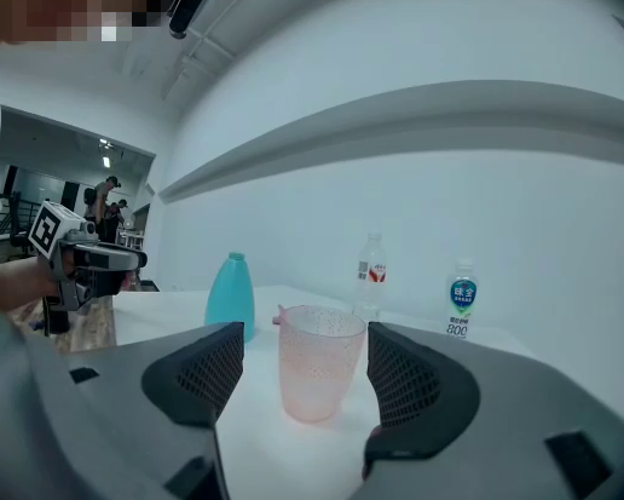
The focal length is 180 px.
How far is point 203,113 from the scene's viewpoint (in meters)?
1.62

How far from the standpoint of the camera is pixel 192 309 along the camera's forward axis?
1.155 feet

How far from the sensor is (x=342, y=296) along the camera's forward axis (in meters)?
0.70

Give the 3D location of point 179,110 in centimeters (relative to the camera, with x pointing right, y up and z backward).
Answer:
(-256.9, 268.8, -246.0)

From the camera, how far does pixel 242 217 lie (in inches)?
44.27

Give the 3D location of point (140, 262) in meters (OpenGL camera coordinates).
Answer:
(-0.261, -0.024, -0.215)

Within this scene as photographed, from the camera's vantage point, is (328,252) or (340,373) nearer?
(340,373)

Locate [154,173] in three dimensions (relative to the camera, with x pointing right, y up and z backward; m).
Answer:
(-2.772, 1.302, -2.399)

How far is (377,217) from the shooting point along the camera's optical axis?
2.134ft

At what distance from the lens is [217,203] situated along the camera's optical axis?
1359 millimetres

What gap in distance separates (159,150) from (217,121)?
7.504 feet

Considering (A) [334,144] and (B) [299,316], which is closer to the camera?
(B) [299,316]

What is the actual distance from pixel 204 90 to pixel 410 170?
3136 mm

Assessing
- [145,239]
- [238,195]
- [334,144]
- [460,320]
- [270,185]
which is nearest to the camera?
[460,320]

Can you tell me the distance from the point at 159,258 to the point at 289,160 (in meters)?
2.83

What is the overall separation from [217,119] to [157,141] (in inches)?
91.02

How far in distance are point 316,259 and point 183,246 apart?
170.2cm

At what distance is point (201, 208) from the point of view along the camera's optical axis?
1.54 m

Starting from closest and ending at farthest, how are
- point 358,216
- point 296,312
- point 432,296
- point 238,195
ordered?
point 296,312, point 432,296, point 358,216, point 238,195

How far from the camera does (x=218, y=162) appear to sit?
47.52 inches

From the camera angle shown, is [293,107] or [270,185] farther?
[270,185]

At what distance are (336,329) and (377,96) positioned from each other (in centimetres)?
73.8

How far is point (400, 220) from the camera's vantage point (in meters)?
0.60
